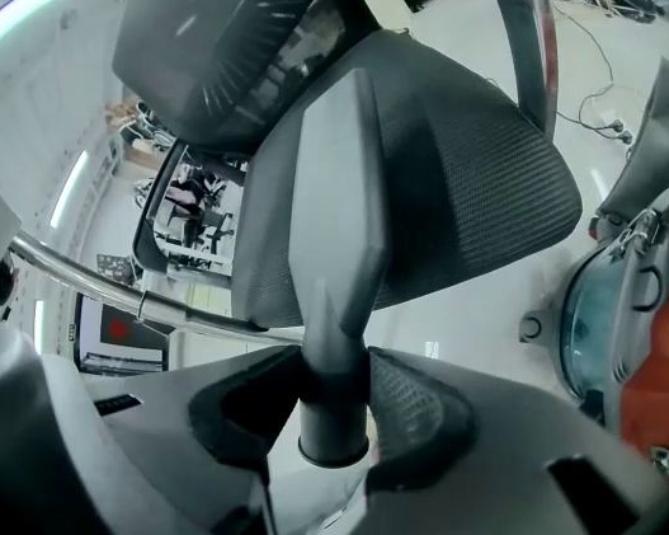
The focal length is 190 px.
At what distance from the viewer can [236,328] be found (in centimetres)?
28.2

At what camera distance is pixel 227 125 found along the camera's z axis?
0.350 meters

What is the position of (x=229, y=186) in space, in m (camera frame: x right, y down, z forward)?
(-1.924, -1.460, 3.063)

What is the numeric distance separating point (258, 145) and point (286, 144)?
0.188m

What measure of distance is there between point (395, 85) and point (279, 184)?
21.9 centimetres

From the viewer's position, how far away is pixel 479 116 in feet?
0.324

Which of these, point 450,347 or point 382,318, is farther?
point 382,318

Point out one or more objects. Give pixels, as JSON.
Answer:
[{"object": "nozzle", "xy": [337, 217]}]

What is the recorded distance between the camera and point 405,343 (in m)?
0.570

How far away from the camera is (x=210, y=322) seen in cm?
25.7

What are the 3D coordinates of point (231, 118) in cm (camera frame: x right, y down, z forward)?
(-23.8, -33.8, 33.9)

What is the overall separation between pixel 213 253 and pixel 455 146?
257.9 centimetres

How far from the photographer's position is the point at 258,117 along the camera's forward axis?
358 mm

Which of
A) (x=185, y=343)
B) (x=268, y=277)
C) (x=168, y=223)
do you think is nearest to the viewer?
(x=268, y=277)

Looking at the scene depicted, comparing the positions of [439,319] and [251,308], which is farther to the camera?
[439,319]

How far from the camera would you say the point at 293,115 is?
32.8cm

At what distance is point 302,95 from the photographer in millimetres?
325

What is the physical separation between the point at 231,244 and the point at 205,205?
187.0 centimetres
